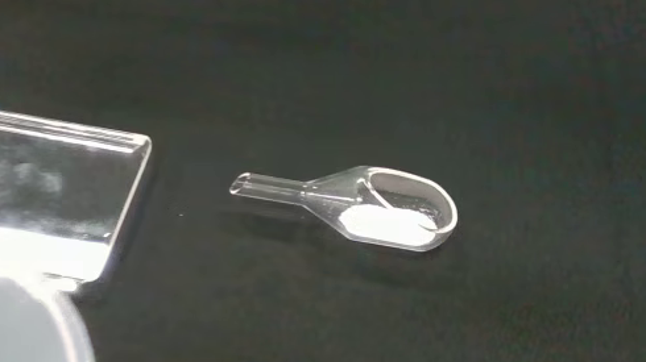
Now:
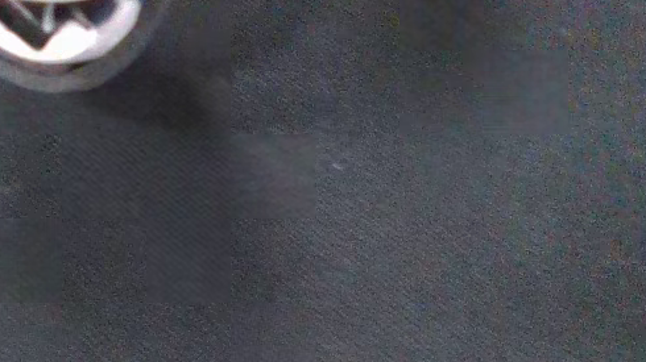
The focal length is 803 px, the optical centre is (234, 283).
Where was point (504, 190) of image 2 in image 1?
out of view
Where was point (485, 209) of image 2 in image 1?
out of view
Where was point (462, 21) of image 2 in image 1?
[518, 300]
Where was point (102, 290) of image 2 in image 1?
out of view
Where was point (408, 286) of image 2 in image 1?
out of view
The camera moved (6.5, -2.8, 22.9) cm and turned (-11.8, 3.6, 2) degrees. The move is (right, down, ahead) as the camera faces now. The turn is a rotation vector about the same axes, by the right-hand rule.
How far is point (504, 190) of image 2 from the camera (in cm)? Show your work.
Match in image 1: out of view, so can't triangulate
Depth ≈ 12.2 cm
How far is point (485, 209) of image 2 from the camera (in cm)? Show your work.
Match in image 1: out of view, so can't triangulate
Depth ≈ 12.0 cm
